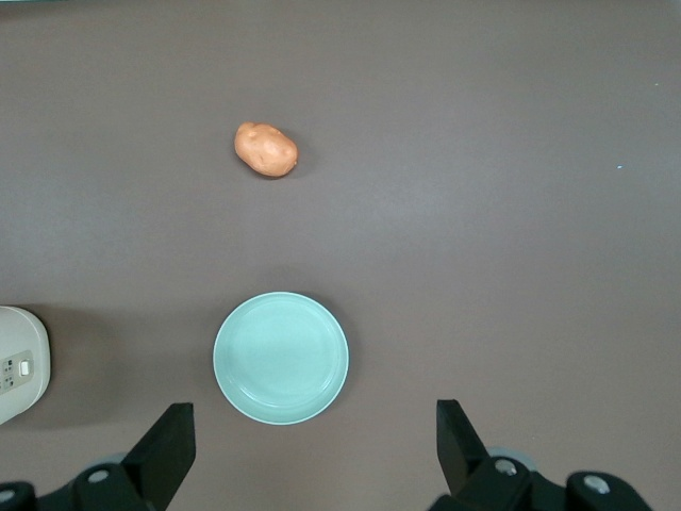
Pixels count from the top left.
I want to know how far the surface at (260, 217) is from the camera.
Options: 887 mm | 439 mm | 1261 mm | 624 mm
624 mm
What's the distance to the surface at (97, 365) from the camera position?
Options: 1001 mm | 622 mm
622 mm
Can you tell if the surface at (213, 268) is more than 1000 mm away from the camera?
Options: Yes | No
No
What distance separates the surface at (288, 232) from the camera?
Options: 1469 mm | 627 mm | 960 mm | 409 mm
627 mm
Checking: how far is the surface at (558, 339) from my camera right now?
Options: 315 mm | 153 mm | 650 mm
650 mm
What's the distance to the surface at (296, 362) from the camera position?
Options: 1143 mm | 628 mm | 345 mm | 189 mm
628 mm
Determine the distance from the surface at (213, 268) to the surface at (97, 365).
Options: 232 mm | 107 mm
232 mm
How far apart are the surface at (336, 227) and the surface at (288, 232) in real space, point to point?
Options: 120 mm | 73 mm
73 mm
